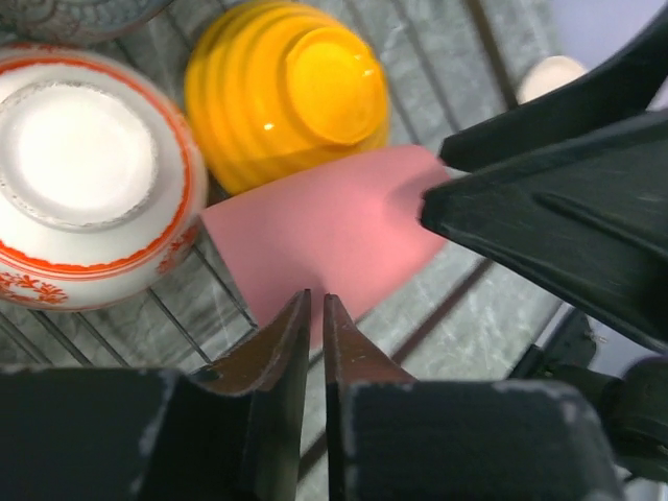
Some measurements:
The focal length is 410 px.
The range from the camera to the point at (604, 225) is 11 centimeters.
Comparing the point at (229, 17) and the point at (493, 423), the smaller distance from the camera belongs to the point at (493, 423).
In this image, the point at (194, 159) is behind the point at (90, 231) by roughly 4 centimeters.
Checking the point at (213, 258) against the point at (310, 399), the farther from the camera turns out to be the point at (310, 399).
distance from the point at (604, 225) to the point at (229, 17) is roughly 19 centimeters
